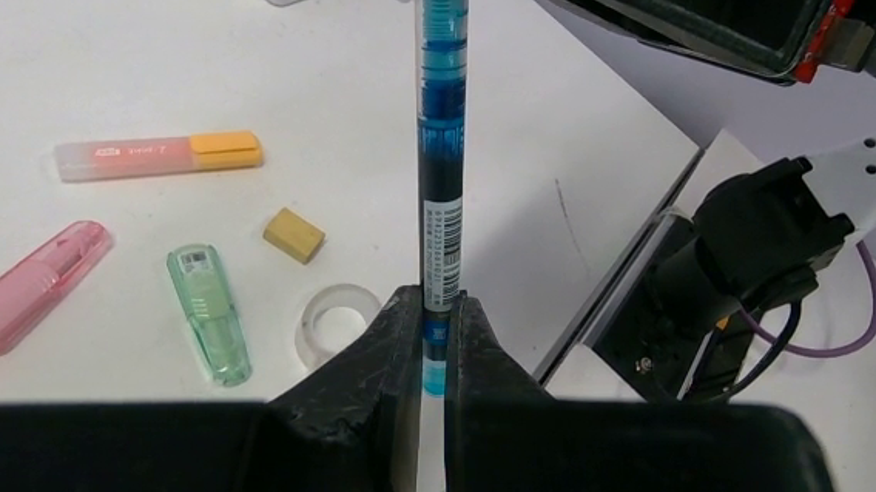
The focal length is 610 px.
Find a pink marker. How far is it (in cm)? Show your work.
Pixel: (19, 299)
Endpoints: (15, 267), (54, 306)
Apparent size = √((54 − 15)² + (306 − 267)²) = 55 px
True size ≈ 2.7 cm
Depth = focal length × true size ÷ apparent size = 610 × 2.7 ÷ 55 = 29.9 cm
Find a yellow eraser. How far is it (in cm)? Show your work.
Pixel: (289, 233)
Endpoints: (270, 220), (317, 250)
Apparent size = √((317 − 270)² + (250 − 220)²) = 56 px
True size ≈ 3.4 cm
Depth = focal length × true size ÷ apparent size = 610 × 3.4 ÷ 56 = 37.0 cm
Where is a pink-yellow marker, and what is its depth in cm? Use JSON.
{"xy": [117, 158], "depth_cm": 35.7}
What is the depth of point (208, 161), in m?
0.382
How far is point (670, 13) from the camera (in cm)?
11.4
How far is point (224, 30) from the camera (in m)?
0.463
